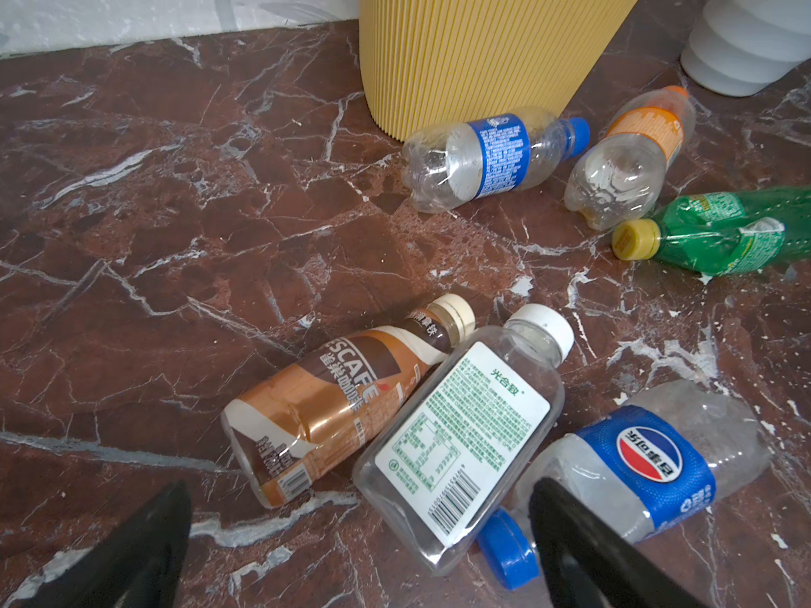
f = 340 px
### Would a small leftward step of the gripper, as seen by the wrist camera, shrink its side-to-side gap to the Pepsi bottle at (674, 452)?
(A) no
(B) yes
A

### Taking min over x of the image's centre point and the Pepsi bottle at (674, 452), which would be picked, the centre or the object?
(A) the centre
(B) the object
A

